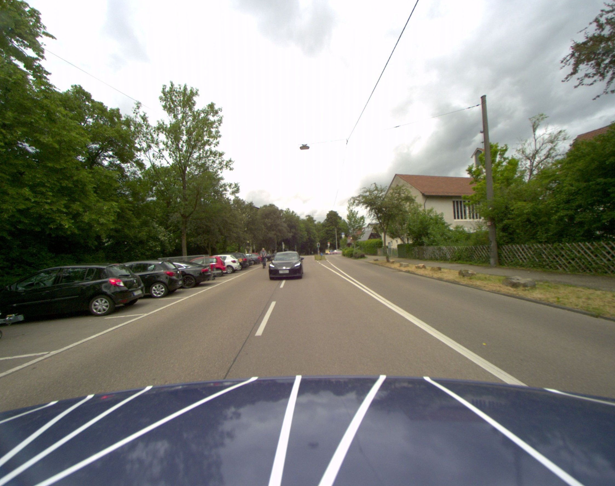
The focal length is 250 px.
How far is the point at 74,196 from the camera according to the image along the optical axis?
14.1 m

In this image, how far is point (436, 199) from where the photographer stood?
4315 centimetres

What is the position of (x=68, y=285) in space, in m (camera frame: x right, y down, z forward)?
(-6.79, 1.21, 6.78)

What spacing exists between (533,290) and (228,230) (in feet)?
102

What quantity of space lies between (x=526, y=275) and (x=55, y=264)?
24.9m

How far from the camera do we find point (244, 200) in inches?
1563

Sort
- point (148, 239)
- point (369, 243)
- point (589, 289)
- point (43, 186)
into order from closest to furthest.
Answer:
1. point (589, 289)
2. point (43, 186)
3. point (148, 239)
4. point (369, 243)

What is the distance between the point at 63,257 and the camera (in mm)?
15213

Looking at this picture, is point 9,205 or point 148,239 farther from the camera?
point 148,239

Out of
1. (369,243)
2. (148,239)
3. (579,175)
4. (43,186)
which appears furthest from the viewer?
(369,243)

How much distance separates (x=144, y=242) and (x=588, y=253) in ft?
97.5

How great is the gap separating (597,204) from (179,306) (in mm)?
14371

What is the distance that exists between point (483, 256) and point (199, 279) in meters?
15.6

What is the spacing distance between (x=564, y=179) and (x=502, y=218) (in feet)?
9.48

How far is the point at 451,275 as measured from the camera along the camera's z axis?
12.4 metres

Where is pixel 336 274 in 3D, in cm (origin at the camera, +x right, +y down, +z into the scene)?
(188, 206, 1631)

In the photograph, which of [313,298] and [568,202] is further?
[568,202]

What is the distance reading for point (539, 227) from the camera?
1148cm

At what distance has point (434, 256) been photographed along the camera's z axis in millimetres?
20316

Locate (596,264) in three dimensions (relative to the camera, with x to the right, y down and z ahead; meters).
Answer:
(10.11, 0.77, 9.08)

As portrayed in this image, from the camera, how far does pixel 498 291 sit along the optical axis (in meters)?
8.17

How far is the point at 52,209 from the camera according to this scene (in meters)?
12.6

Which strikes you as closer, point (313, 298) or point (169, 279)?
point (313, 298)
